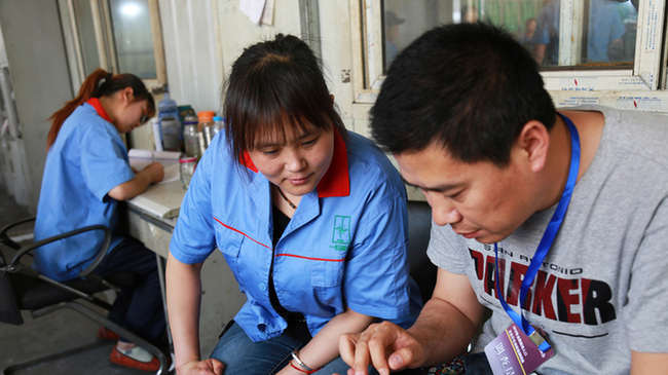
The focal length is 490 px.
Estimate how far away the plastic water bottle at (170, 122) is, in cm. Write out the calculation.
Edges: (167, 92), (172, 151)
Real size ≈ 33.2 cm
Size in pixels = √((172 − 167)² + (151 − 92)²) = 59 px
Depth = focal length × real size / size in pixels = 490 × 33.2 / 59 = 275.7 cm
